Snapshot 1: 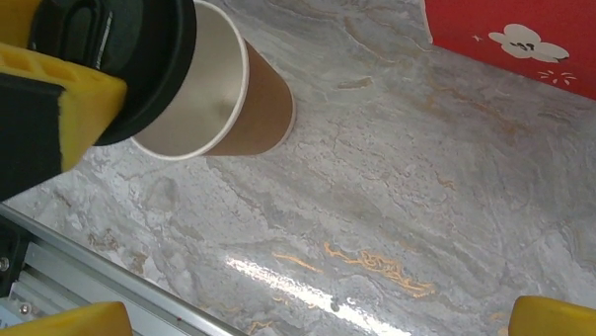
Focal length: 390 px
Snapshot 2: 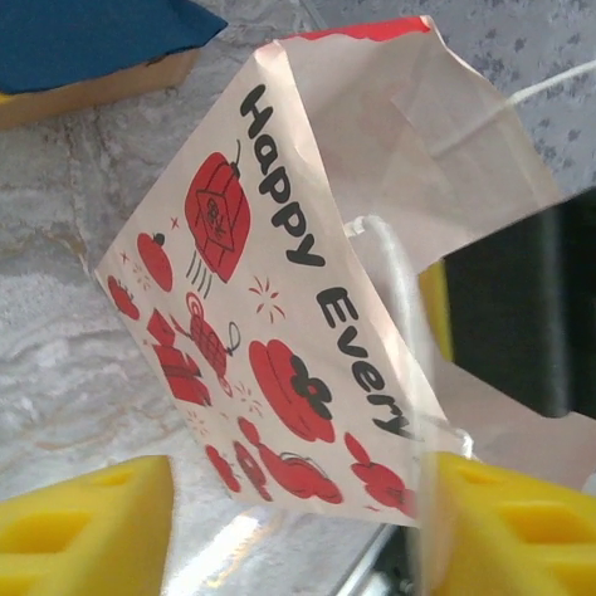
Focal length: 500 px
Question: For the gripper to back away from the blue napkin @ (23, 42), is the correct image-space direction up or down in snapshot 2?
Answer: down

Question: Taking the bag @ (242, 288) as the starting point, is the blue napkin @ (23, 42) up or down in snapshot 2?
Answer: up

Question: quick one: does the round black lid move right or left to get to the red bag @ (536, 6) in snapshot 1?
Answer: right

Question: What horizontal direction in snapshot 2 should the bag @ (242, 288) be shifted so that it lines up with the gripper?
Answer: right

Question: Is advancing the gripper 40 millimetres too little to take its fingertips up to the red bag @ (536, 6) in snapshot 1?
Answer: Yes.

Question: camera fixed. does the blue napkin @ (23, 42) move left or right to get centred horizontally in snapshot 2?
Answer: right

